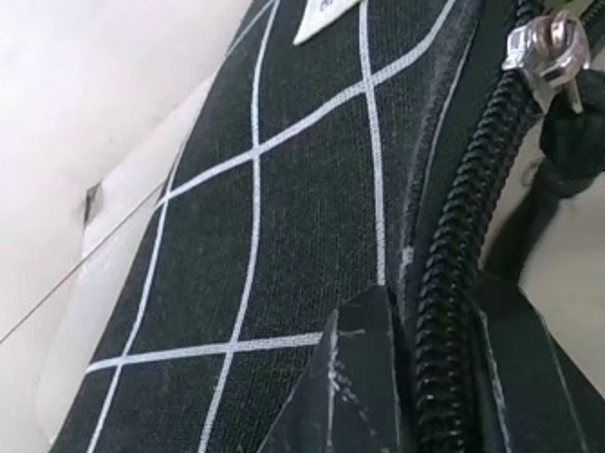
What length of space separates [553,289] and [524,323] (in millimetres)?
75

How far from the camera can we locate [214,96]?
0.196 metres

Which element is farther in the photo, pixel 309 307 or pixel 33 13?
pixel 33 13

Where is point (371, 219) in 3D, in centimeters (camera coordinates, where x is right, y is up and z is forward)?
(1.1, 0.1, 11.0)

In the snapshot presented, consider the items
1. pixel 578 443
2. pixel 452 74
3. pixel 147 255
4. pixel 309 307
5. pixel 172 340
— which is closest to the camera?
pixel 578 443

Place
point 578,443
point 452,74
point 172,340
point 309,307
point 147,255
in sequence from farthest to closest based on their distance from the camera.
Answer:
point 147,255, point 172,340, point 309,307, point 452,74, point 578,443

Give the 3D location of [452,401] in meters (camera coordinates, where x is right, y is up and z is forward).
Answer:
(0.015, -0.017, 0.067)

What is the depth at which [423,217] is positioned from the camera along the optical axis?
0.250ft

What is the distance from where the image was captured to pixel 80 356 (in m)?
0.177

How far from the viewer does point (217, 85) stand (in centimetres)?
20.1

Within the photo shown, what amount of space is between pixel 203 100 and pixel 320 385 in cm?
16.2

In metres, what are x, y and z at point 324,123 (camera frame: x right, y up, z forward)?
(0.004, 0.019, 0.132)

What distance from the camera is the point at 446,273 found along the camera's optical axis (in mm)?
72

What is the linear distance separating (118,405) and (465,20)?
0.109m

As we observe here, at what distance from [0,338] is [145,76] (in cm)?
9.3

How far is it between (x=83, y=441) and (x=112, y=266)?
5.1cm

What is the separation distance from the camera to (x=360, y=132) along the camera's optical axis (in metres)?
0.120

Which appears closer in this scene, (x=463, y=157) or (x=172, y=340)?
(x=463, y=157)

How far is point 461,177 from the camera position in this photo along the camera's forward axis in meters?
0.075

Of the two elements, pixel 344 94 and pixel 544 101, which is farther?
pixel 344 94

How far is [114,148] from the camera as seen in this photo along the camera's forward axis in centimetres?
21.9

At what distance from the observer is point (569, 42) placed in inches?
2.94
